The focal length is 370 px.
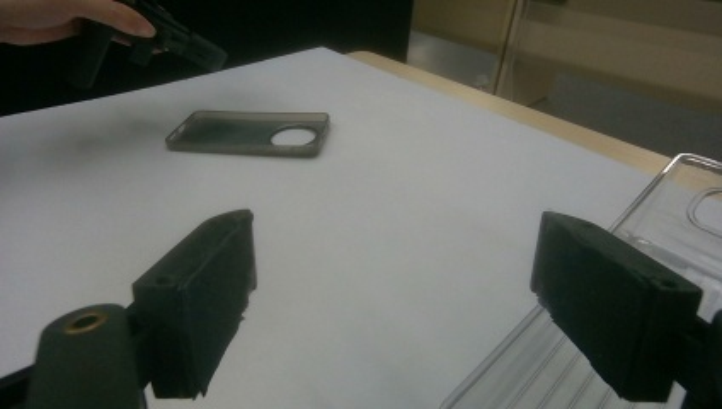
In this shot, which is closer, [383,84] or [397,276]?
[397,276]

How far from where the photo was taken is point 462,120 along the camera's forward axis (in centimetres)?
44.4

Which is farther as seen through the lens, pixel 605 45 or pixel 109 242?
pixel 605 45

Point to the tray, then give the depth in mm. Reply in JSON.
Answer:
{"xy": [681, 256], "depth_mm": 270}

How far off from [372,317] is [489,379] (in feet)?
0.246

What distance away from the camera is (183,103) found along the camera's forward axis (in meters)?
0.471

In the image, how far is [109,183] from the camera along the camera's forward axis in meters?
0.336

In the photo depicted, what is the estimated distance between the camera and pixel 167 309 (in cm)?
6.3

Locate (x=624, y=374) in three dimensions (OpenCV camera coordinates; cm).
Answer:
(4.9, 3.1, 6.8)

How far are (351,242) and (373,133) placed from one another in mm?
173

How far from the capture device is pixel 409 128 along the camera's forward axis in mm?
425

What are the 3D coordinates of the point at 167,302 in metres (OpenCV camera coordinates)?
(-0.033, 0.016, 0.062)

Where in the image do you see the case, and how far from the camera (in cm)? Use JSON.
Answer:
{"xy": [249, 135], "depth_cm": 40.5}

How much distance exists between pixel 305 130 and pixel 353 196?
0.134 meters

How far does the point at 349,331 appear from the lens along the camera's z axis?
8.85 inches

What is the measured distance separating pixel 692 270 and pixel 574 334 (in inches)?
10.20

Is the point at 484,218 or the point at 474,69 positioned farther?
the point at 474,69

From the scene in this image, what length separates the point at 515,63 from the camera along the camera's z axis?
67.54 inches

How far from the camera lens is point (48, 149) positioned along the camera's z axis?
1.244ft
